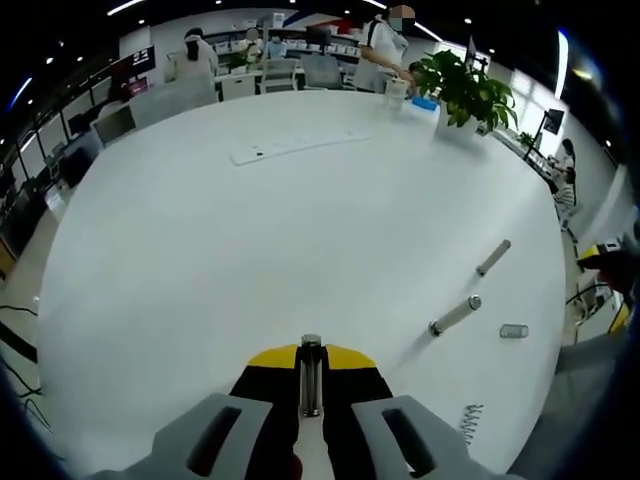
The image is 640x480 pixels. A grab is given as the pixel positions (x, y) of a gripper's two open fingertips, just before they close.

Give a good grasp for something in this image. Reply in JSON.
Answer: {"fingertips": [[442, 305], [462, 331]]}

